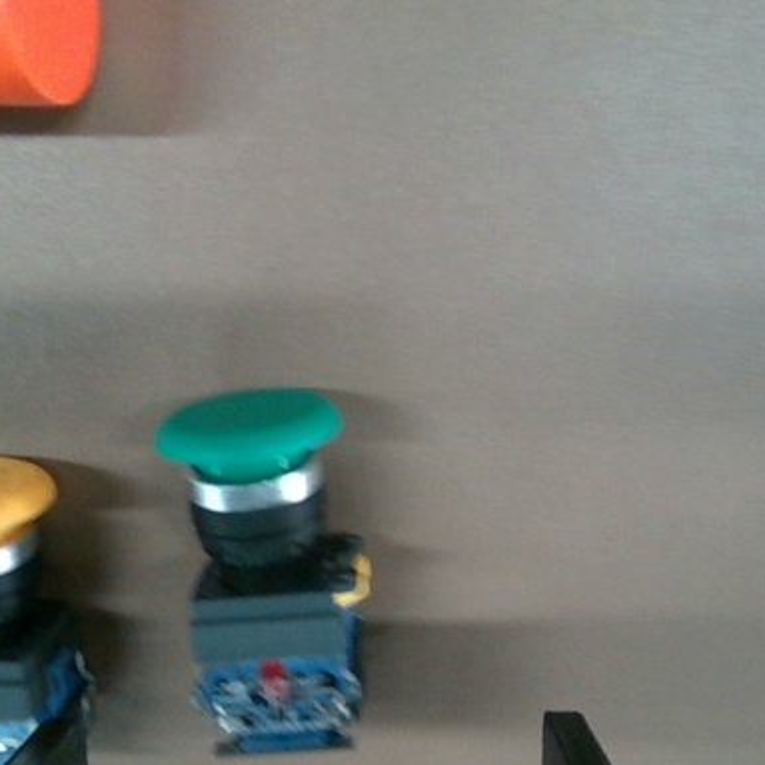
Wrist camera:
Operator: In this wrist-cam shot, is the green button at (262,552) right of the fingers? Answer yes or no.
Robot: No
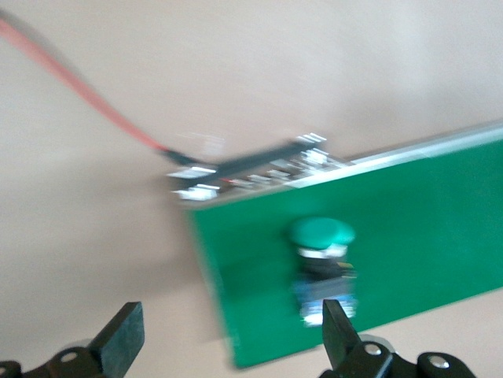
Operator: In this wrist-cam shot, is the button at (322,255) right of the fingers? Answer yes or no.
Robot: Yes
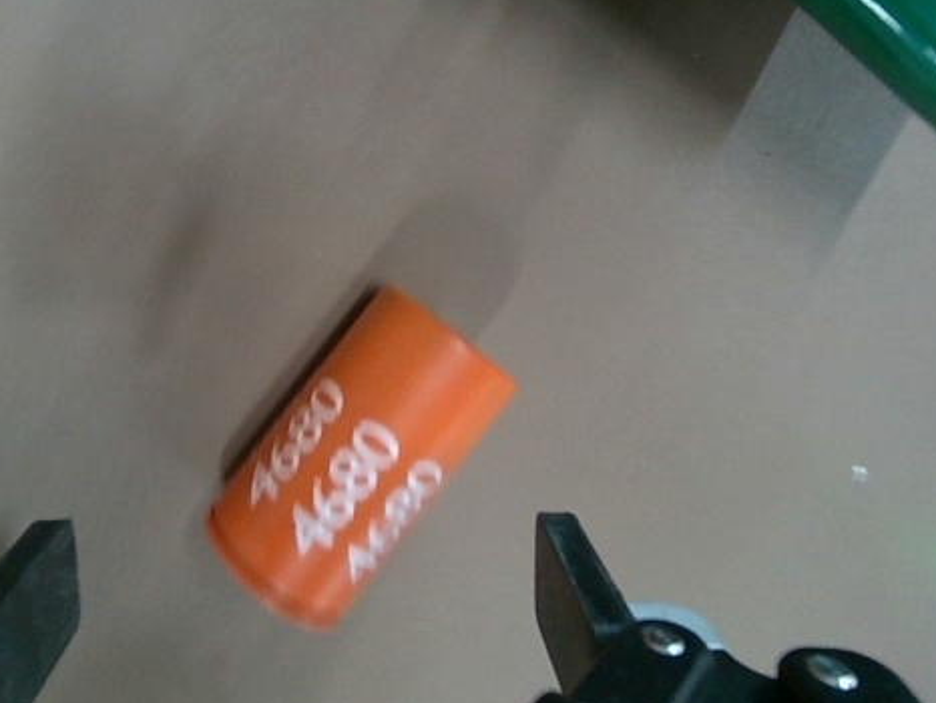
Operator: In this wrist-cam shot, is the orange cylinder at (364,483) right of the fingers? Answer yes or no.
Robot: Yes
